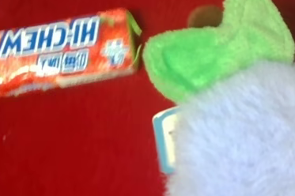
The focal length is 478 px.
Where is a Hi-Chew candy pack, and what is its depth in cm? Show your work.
Pixel: (9, 59)
Opposite edges: (5, 31), (17, 95)
Apparent size = √((17 - 5)² + (95 - 31)²) = 65 px
Physical size ≈ 3.2 cm
Distance = focal length · physical size / apparent size = 478 · 3.2 / 65 = 23.5 cm
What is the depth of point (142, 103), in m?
0.241
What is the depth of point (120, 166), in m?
0.237
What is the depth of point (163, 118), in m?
0.237
